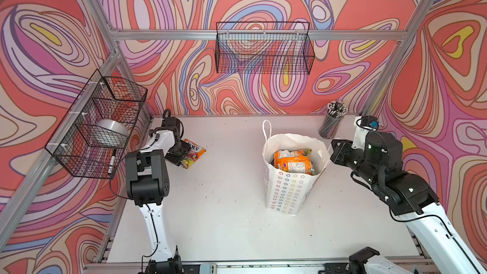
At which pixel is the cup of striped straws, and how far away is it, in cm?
(337, 110), 101.6 cm
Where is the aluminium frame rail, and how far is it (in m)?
(224, 34), 0.902 m
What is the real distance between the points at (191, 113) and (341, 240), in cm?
94.7
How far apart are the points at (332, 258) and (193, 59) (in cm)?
98.4
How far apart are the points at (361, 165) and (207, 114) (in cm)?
90.5
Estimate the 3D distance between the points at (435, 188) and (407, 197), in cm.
50.3
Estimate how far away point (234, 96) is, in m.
1.193
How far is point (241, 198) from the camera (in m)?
0.934
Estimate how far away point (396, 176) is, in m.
0.495
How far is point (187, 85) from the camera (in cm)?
113.8
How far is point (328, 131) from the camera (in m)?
1.108
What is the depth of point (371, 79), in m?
1.121
